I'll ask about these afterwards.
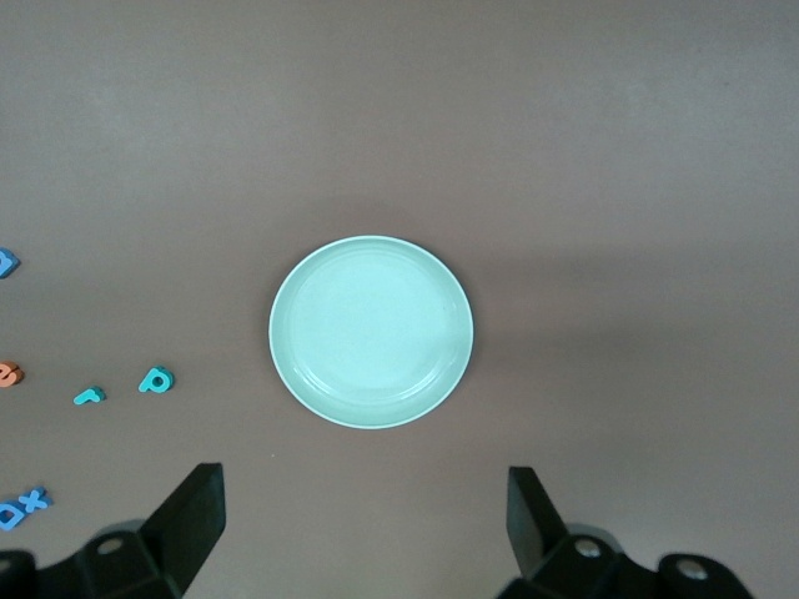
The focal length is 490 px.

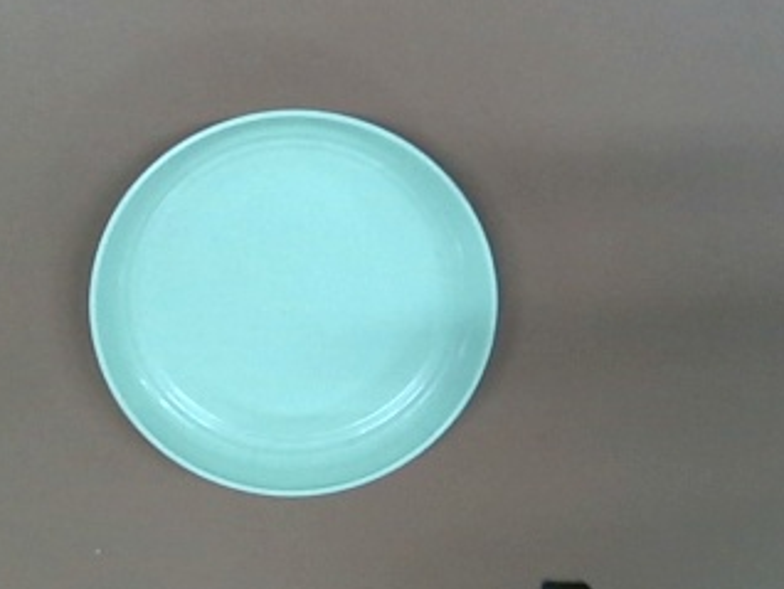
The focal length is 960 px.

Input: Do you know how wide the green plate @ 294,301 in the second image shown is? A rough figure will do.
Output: about 202 mm
